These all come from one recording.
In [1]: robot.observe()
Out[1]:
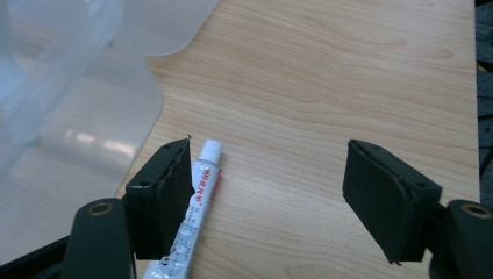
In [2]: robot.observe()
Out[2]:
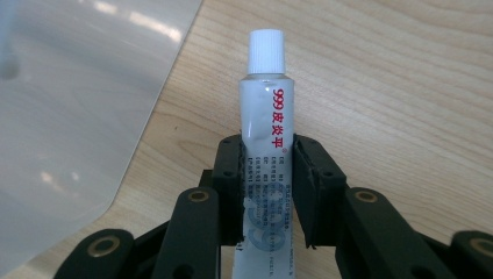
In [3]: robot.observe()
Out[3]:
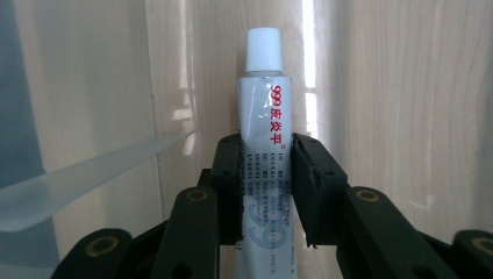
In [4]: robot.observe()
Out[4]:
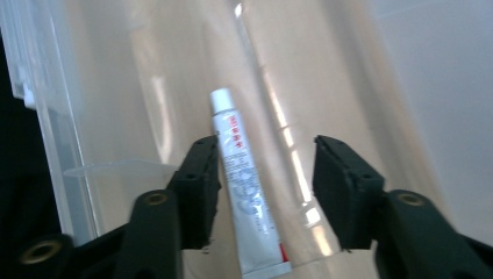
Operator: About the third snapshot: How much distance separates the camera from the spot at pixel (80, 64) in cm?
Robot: The camera is 12.3 cm from the spot at pixel (80, 64).
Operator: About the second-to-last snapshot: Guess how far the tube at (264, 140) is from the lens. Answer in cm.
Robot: Depth: 8.9 cm.
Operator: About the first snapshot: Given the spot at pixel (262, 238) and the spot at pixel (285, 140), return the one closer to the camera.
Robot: The spot at pixel (262, 238) is nearer.
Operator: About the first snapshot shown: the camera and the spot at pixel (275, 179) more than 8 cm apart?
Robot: Yep
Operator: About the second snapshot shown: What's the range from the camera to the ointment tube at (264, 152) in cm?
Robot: Its depth is about 9.1 cm.
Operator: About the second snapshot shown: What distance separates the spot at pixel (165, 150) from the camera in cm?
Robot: It's roughly 14.0 cm from the lens.
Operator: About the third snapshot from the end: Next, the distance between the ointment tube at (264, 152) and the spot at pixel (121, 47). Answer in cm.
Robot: roughly 10.4 cm
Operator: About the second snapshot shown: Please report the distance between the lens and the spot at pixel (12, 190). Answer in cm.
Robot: Its depth is about 14.5 cm.
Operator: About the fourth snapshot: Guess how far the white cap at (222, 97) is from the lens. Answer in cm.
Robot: 17.7 cm, roughly.
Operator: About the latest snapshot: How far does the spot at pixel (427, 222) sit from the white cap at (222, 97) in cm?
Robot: About 14.0 cm.
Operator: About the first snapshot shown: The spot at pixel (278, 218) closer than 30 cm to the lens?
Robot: Yep
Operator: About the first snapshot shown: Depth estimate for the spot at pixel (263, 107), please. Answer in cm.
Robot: It's about 21.2 cm away.
